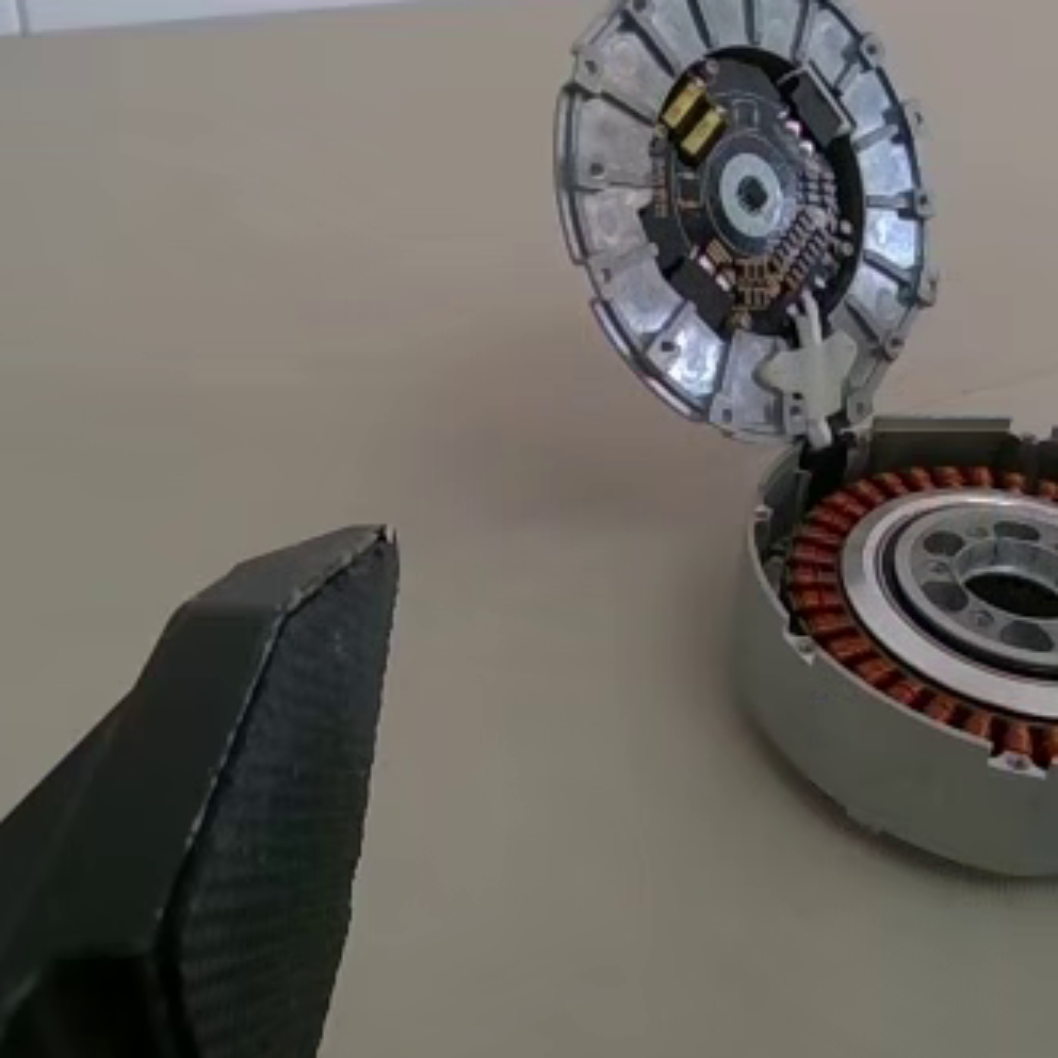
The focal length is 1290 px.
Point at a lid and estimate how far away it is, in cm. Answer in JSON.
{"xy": [743, 199], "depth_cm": 24.5}
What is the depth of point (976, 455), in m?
0.260
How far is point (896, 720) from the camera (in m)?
0.195
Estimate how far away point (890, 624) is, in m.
0.215
